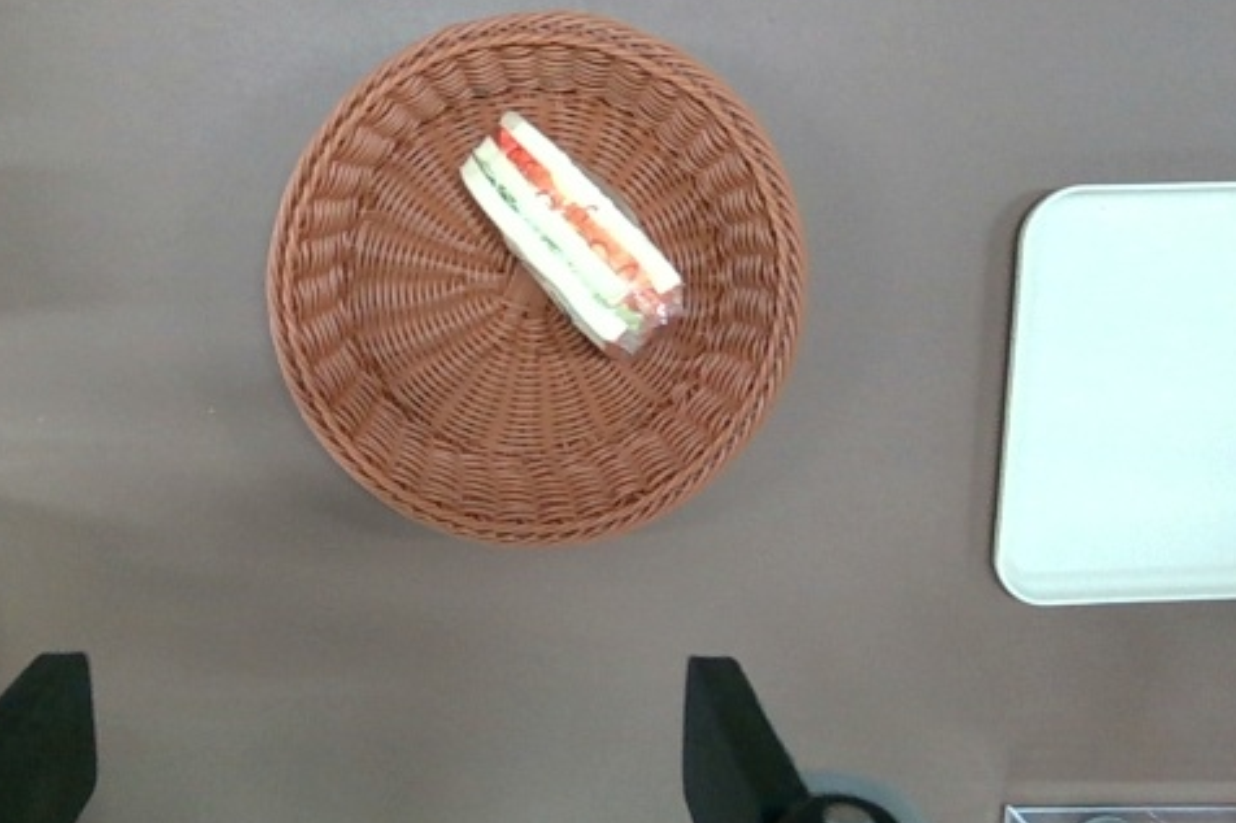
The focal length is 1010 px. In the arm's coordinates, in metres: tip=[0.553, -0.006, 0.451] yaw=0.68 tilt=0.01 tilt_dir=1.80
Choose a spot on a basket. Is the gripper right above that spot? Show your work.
Basket: pixel (432, 367)
Spot straight below the gripper: (442, 323)
Error right in the image ~ -0.007 m
Error up in the image ~ -0.026 m
Image right, in the arm's axes = (cos(yaw), sin(yaw)) = (cos(0.68), sin(0.68)) = (0.778, 0.629)
Image up, in the arm's axes = (-sin(yaw), cos(yaw)) = (-0.629, 0.778)
Move = error right * image right + error up * image up = -0.007 * (0.778, 0.629) + (-0.026) * (-0.629, 0.778) = (0.011, -0.025) m
Target = tip + move = (0.553, -0.006) + (0.011, -0.025) = (0.564, -0.031) m
Distance to move = sqrt(0.011**2 + (-0.025)**2) = 0.027 m
Lined up (within 0.02 m)? 0.027 >= 0.02, so no
